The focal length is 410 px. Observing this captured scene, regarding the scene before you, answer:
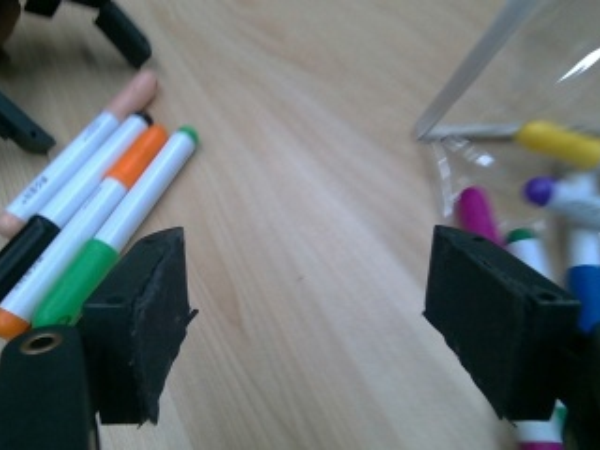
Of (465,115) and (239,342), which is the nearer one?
(239,342)

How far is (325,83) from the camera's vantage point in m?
0.292

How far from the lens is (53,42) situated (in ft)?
0.948

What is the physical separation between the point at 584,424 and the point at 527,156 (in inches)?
9.33

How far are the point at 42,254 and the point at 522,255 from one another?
0.234 meters

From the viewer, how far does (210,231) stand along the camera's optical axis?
21.5cm

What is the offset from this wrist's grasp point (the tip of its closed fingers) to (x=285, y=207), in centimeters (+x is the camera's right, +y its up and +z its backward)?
(-0.9, 1.9, -11.6)

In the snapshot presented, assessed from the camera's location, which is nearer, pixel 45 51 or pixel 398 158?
pixel 398 158

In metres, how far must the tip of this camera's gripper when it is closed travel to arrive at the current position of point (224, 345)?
0.092

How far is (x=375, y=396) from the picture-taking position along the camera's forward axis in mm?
179

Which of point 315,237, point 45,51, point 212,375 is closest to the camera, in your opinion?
point 212,375

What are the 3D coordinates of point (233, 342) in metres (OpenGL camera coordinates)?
(-0.031, -0.054, -0.185)

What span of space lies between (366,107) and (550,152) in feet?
0.368

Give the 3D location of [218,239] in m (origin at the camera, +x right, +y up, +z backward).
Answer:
(-0.043, -0.007, -0.213)

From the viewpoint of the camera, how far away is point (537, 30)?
356mm

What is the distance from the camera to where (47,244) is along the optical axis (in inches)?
7.38

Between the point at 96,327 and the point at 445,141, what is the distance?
25.0 cm

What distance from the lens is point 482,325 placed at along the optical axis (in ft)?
0.276

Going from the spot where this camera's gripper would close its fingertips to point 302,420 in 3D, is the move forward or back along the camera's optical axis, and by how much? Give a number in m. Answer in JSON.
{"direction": "forward", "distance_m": 0.057}

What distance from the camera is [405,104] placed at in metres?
0.287

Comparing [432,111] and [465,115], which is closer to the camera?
[432,111]

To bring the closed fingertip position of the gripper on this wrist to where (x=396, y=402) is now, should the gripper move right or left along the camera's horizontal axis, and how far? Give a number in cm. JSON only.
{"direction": "right", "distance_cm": 4.0}

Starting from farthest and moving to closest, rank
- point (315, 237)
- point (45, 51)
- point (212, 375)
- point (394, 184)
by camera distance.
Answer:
point (45, 51), point (394, 184), point (315, 237), point (212, 375)

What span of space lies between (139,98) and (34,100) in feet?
0.247

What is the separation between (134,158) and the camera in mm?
217

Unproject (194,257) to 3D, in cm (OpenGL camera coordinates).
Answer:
(-5.5, -1.7, -20.6)

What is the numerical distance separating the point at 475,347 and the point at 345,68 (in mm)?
258
